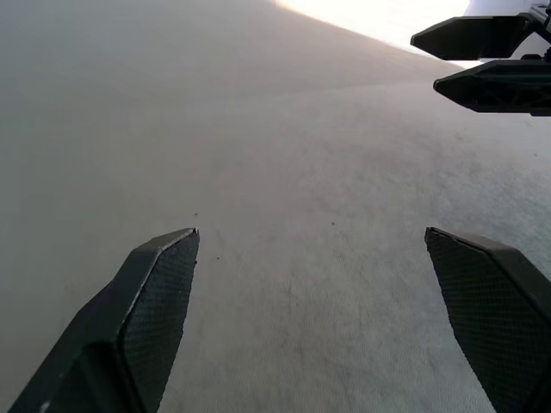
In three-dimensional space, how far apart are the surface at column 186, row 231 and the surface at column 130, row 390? 0.044 meters.
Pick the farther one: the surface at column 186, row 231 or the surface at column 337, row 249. The surface at column 337, row 249.
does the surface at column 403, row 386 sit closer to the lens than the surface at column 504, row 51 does Yes.
